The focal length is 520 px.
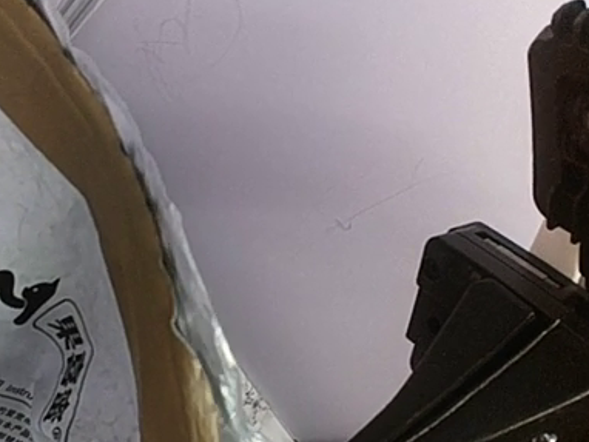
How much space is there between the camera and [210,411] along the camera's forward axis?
3.54 inches

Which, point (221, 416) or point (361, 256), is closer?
point (221, 416)

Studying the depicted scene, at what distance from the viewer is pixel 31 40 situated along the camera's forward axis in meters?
0.085

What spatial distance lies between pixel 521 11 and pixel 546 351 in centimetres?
49.0

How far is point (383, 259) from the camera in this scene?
58.1cm

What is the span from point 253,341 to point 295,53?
1.156ft

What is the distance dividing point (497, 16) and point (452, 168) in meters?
0.174

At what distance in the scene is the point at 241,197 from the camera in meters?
0.617

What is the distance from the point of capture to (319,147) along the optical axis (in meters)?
0.581

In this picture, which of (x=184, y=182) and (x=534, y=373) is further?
(x=184, y=182)

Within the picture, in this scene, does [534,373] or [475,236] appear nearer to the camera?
[534,373]

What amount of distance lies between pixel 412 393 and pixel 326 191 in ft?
1.569

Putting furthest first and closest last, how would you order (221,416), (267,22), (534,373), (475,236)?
(267,22) > (475,236) > (534,373) > (221,416)

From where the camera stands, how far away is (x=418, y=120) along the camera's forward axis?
1.794ft

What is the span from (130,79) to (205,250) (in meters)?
0.244

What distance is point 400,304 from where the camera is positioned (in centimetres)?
58.2

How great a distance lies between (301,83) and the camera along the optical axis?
1.888 ft

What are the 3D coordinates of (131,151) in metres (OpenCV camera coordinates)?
(-0.030, -0.013, 0.092)

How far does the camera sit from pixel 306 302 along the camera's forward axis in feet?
2.015

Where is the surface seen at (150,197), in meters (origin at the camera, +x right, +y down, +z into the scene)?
(-0.026, -0.004, 0.094)

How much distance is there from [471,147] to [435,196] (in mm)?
66

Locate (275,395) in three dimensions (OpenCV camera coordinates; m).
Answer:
(-0.022, 0.223, 0.642)

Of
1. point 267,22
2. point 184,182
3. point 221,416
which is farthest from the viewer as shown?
point 184,182
